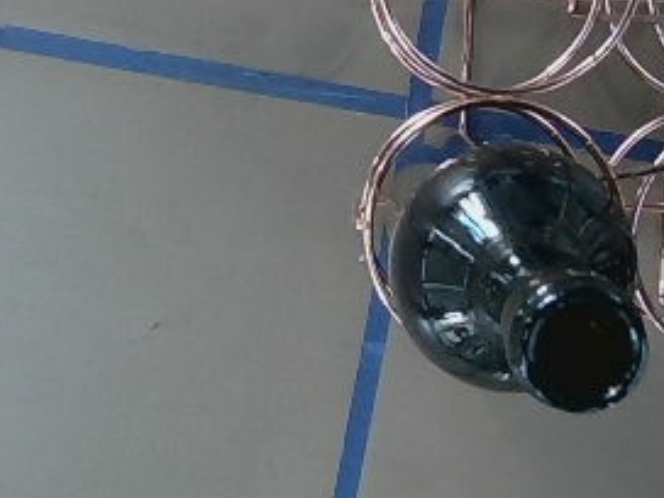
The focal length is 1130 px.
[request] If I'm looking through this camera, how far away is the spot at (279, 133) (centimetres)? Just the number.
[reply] 47.1
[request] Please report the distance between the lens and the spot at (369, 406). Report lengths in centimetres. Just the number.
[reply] 48.6
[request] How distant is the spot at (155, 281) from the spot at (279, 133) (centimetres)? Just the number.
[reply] 8.2
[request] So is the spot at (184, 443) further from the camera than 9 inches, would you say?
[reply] Yes.
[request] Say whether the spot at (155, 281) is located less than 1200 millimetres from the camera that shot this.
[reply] Yes.
